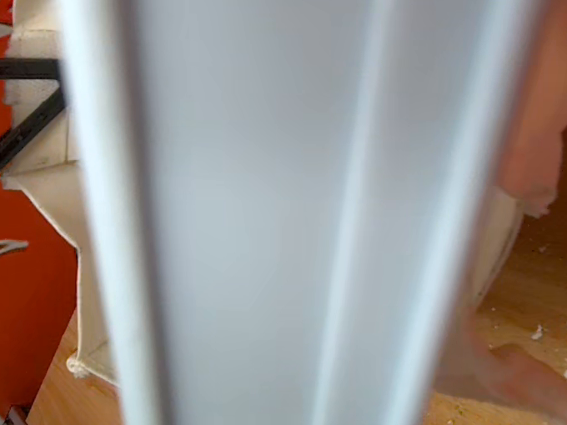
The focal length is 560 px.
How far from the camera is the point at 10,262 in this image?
639 mm

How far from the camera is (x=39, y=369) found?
0.684 meters

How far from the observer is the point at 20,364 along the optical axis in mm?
667

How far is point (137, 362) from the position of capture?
59 mm

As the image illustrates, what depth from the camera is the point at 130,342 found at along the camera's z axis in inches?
2.26

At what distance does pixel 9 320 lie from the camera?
2.130 ft

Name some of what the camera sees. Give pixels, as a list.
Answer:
- case [307,72]

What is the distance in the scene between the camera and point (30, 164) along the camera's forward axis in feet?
1.034

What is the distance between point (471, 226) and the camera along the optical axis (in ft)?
0.180
